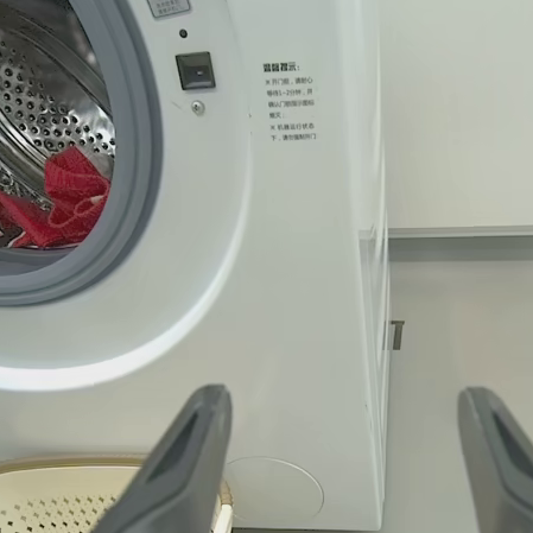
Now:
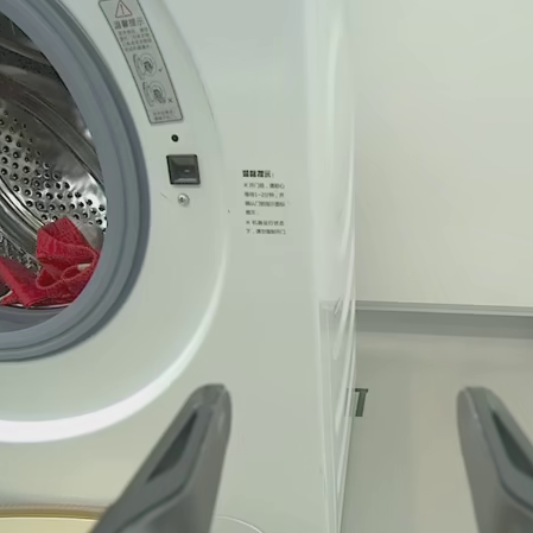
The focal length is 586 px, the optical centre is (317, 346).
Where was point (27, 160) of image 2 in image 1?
[31, 95]
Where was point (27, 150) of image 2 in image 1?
[30, 83]
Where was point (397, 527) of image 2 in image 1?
[444, 461]
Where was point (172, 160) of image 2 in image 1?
[182, 61]
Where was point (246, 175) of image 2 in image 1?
[268, 69]
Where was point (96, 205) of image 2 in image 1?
[107, 140]
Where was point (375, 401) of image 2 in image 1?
[413, 334]
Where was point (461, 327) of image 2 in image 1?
[499, 251]
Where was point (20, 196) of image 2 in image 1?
[27, 134]
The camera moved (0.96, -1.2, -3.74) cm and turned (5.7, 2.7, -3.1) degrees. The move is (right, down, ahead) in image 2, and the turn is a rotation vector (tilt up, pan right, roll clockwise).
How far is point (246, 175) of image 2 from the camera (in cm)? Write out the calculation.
Match in image 1: (268, 69)
Lens distortion: small
With the camera's turn undone = (268, 69) rotated by (-5.7, -2.7, 3.1) degrees = (256, 133)
Shift in y = 133 - 175 = -42 px
Pixels from centre = 133 - 346 = -213 px
Depth = (focal length · move down - pixels from centre · move ahead) / shift = (586 · (-1.2) - (-213) · (-3.74)) / (-42) = (-703.2 - 796.62) / (-42) = -1499.82 / (-42) = 35.7 cm
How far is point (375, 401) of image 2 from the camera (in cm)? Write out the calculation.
Match in image 1: (413, 334)
Lens distortion: small
With the camera's turn undone = (413, 334) rotated by (-5.7, -2.7, 3.1) degrees = (384, 397)
Shift in x = 384 - 375 = 9 px, too small to triangulate
Depth ≈ 89.2 cm
